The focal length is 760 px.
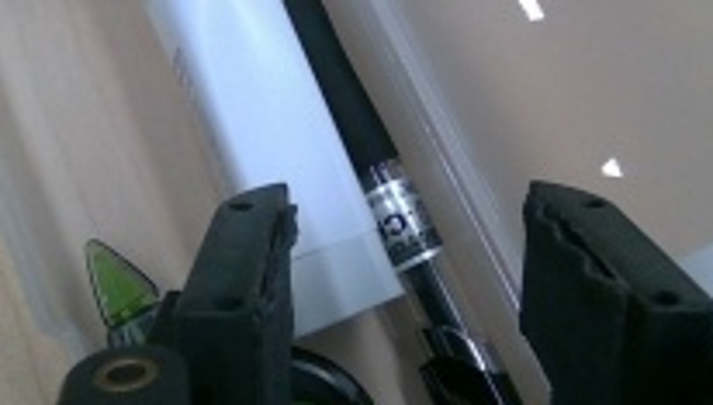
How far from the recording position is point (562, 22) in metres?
0.169

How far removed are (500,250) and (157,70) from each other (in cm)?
7.6

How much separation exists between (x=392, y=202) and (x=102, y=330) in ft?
0.182

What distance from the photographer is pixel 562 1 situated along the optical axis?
0.561 ft

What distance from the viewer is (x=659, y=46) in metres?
0.174

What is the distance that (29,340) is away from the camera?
126mm

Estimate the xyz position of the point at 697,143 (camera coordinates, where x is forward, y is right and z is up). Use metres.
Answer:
(0.170, 0.077, 0.013)

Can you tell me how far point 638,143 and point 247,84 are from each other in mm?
91

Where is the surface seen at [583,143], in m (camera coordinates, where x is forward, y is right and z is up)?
(0.162, 0.049, 0.013)

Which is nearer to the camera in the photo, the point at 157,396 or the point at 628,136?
the point at 157,396

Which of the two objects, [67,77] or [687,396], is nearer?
[687,396]

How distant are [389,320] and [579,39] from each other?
0.079 m

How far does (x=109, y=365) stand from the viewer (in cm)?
6.8

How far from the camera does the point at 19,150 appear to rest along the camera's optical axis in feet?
0.437

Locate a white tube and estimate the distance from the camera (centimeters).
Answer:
(226, 70), 12.3 centimeters

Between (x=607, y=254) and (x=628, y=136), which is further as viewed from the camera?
(x=628, y=136)

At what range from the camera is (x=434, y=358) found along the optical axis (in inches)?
5.40

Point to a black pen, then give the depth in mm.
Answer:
(375, 174), 137 mm

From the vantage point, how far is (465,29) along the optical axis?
163 mm
